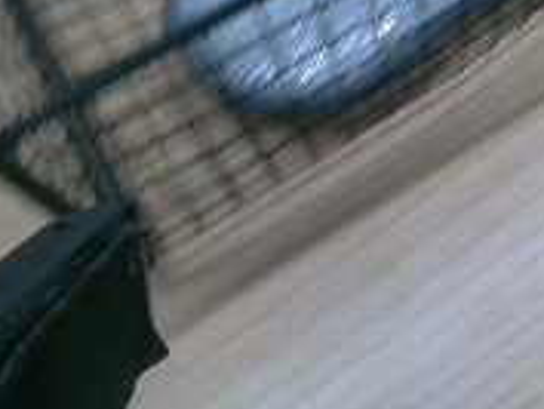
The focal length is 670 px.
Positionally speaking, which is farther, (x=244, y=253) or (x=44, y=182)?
(x=244, y=253)

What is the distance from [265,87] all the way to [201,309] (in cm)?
6.8

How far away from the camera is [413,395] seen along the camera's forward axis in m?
0.174

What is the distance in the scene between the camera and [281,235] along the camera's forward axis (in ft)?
0.667

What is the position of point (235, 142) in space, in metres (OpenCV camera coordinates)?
(-0.011, -0.020, 0.219)

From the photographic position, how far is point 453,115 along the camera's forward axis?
0.204 metres

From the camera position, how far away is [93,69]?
24.7cm

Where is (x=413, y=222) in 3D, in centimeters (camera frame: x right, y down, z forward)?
(4.2, 0.5, 19.3)

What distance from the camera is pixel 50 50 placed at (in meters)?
0.256

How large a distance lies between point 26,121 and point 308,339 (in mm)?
96

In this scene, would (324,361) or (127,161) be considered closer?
(324,361)

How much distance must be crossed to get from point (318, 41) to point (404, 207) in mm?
58

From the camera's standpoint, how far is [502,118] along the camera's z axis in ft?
0.651

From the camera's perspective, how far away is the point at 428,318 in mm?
181

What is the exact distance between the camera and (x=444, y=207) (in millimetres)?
192

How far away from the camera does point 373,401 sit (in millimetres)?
176

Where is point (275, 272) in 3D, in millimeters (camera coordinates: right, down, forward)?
(2, 20, 199)

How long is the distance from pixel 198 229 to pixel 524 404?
0.108 meters

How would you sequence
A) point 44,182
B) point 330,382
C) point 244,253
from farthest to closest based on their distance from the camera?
point 244,253 > point 330,382 > point 44,182

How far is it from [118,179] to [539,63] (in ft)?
0.460

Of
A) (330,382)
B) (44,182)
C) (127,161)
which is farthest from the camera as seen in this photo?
(127,161)

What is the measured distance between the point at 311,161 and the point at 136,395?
0.085 metres
